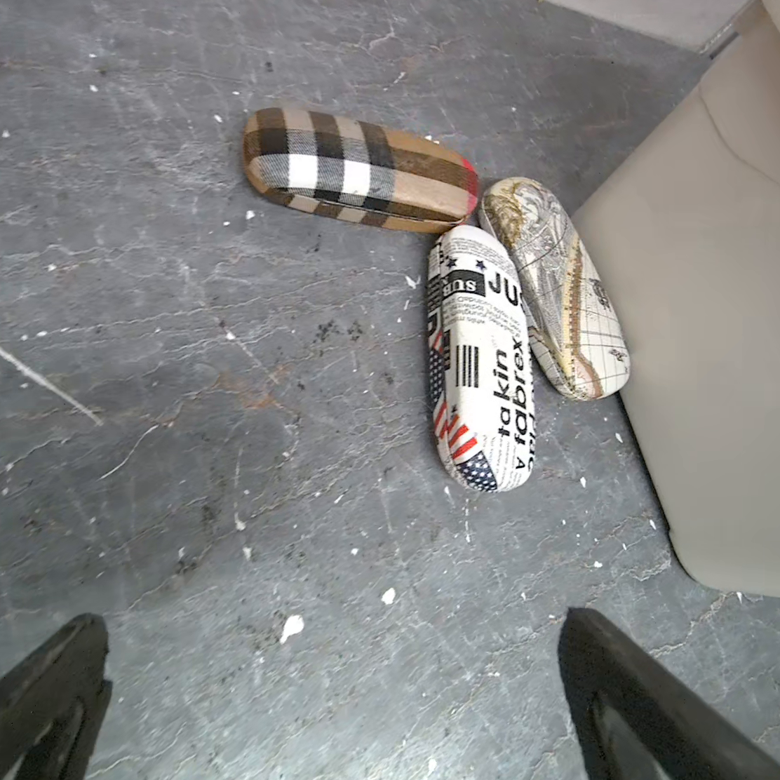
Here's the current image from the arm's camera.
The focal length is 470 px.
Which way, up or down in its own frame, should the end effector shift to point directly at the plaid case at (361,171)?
Up
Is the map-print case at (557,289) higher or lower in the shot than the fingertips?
Higher
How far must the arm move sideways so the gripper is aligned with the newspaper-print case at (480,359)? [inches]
Right 3.2 inches
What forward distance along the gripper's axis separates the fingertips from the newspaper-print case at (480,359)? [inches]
7.0 inches
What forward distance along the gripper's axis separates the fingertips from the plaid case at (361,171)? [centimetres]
23.9 centimetres
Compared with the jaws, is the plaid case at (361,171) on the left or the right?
Right
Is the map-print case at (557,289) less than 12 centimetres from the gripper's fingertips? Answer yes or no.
No
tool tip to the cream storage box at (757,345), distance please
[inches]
11.2 inches
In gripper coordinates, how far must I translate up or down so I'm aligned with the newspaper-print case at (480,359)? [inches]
Down 0.8 inches
